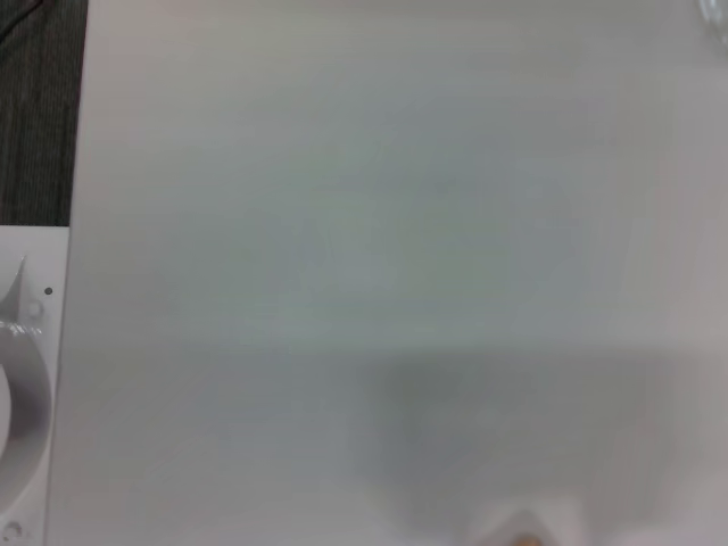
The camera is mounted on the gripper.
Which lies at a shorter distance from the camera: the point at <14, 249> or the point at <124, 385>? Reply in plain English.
The point at <124, 385> is the nearer one.
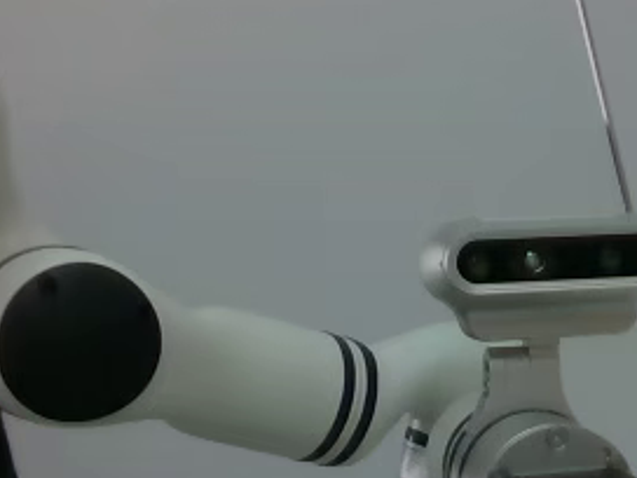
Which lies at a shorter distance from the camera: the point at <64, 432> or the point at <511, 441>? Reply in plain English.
The point at <511, 441> is the nearer one.
